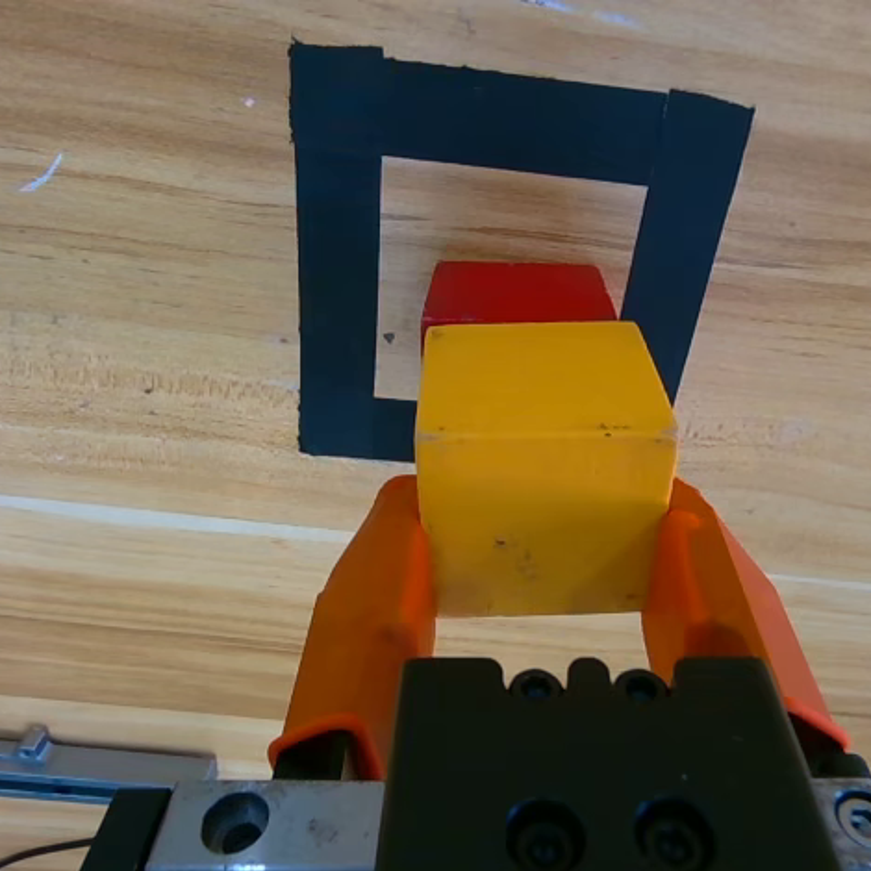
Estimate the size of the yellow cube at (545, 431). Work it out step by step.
Actual size ≈ 5.5 cm
Edges: (543, 323), (549, 612)
Size in pixels = √((549 - 543)² + (612 - 323)²) = 289 px
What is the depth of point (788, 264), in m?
0.178
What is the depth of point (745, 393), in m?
0.197
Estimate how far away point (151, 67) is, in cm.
15.7
